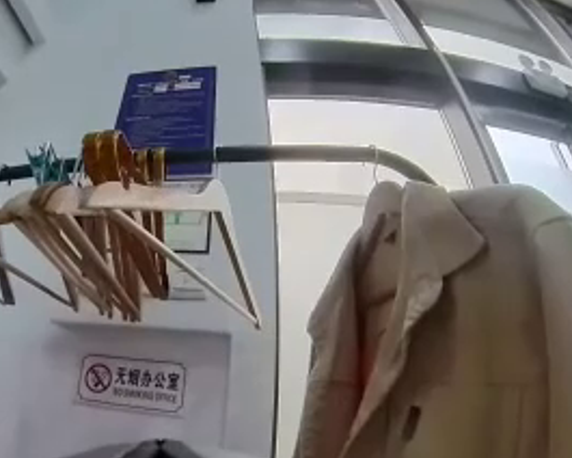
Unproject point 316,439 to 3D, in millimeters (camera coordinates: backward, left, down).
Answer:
(-367, -53, 252)

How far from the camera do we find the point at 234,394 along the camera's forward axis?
59.3 centimetres

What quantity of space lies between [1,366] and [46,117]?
2.819 feet

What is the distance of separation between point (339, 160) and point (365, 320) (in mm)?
228

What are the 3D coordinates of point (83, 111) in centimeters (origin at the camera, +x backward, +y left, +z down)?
(-92.9, 63.6, -42.4)

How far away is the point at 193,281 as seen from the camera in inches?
26.56

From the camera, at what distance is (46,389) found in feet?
1.780

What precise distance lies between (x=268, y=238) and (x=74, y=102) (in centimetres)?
84.0

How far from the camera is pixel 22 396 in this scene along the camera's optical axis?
0.521 m

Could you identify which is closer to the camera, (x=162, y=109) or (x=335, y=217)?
(x=162, y=109)

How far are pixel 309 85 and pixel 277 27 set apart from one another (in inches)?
34.99

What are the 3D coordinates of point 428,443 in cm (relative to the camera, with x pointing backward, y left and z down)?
(-25.6, -13.5, 17.3)

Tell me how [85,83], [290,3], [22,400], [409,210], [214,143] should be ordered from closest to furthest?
[409,210]
[22,400]
[214,143]
[85,83]
[290,3]

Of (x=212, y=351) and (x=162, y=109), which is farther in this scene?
(x=162, y=109)

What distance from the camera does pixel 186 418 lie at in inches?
22.64

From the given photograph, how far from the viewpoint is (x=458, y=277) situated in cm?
29.2

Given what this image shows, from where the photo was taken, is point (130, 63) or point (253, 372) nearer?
point (253, 372)

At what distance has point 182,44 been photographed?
1112 mm

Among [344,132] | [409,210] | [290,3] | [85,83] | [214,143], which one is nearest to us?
[409,210]

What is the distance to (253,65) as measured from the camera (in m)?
1.062

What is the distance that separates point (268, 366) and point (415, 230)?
416 mm

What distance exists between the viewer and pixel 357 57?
1.527m

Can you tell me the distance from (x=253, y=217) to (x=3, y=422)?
0.802 metres
